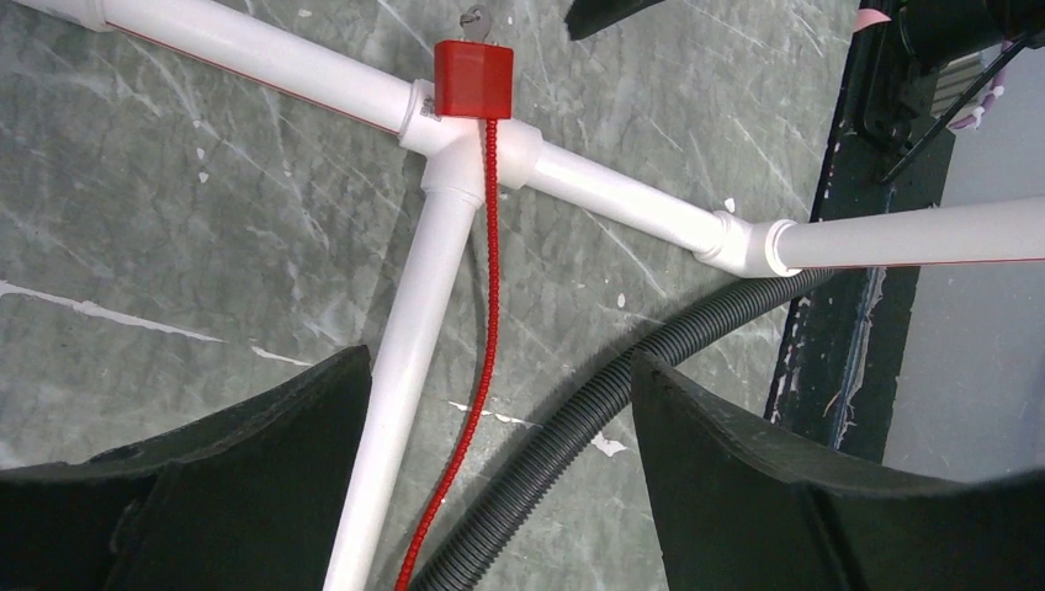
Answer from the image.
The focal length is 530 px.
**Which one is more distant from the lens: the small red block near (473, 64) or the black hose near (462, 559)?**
The black hose.

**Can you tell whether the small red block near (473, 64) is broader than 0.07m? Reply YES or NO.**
NO.

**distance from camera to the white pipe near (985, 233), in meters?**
0.209m.

